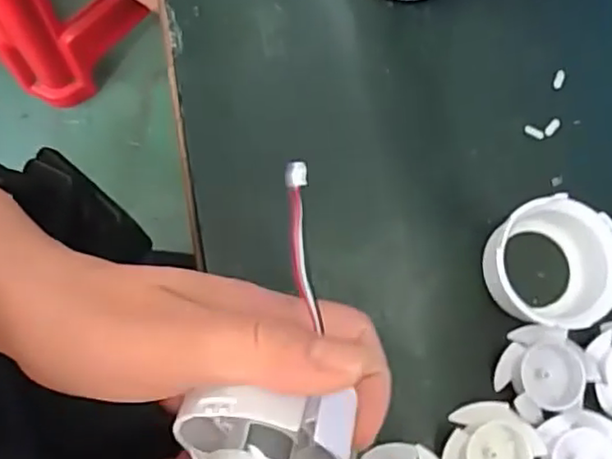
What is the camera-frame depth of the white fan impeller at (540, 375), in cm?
26.8
